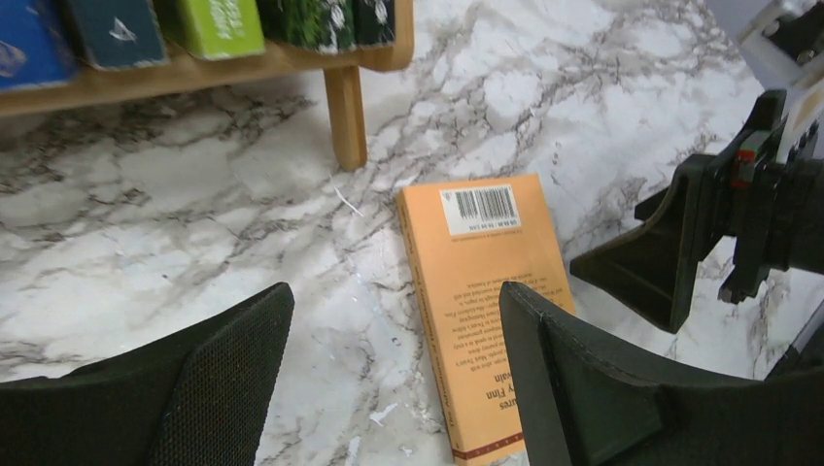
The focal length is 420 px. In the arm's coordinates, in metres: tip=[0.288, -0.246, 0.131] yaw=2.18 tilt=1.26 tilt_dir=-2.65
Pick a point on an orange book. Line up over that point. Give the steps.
Orange book: pixel (476, 223)
Going straight down, the gripper lands at: (332, 333)
Error right in the picture ~ 0.089 m
Error up in the picture ~ 0.075 m
Picture right, in the arm's axes = (cos(yaw), sin(yaw)) = (cos(2.18), sin(2.18)) = (-0.572, 0.820)
Picture up, in the arm's axes = (-sin(yaw), cos(yaw)) = (-0.820, -0.572)
Move = error right * picture right + error up * picture up = 0.089 * (-0.572, 0.820) + 0.075 * (-0.820, -0.572) = (-0.112, 0.030) m
Goal = tip + move = (0.288, -0.246) + (-0.112, 0.030) = (0.176, -0.216) m
Distance to move = sqrt((-0.112)**2 + 0.030**2) = 0.116 m
Already lined up (within 0.02 m)? 0.116 >= 0.02, so no
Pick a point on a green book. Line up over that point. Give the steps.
Green book: pixel (213, 26)
Going straight down, the gripper lands at: (332, 333)
Error right in the picture ~ -0.072 m
Error up in the picture ~ 0.088 m
Picture right, in the arm's axes = (cos(yaw), sin(yaw)) = (cos(2.18), sin(2.18)) = (-0.572, 0.820)
Picture up, in the arm's axes = (-sin(yaw), cos(yaw)) = (-0.820, -0.572)
Move = error right * picture right + error up * picture up = -0.072 * (-0.572, 0.820) + 0.088 * (-0.820, -0.572) = (-0.031, -0.109) m
Goal = tip + move = (0.288, -0.246) + (-0.031, -0.109) = (0.257, -0.355) m
Distance to move = sqrt((-0.031)**2 + (-0.109)**2) = 0.113 m
Already lined up (within 0.02 m)? 0.113 >= 0.02, so no
